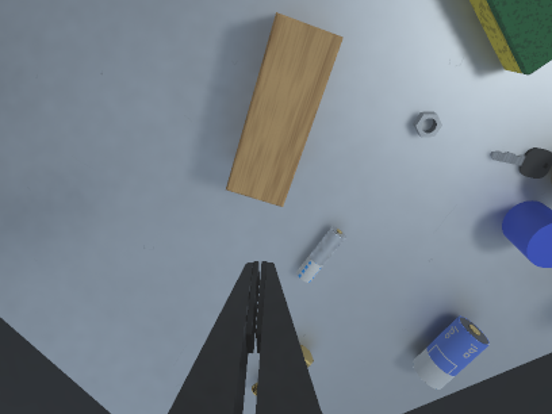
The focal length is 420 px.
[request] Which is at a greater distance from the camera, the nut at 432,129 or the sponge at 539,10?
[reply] The nut
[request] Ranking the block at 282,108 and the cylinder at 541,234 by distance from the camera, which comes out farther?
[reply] The cylinder
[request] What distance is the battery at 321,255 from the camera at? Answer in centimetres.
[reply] Around 33 centimetres
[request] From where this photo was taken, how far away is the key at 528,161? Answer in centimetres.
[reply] Around 31 centimetres
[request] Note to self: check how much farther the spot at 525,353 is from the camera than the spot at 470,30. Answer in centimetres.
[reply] Around 11 centimetres
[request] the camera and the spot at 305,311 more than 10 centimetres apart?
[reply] Yes
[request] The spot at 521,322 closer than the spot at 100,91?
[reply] No
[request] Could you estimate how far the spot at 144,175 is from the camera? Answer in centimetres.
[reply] Around 32 centimetres
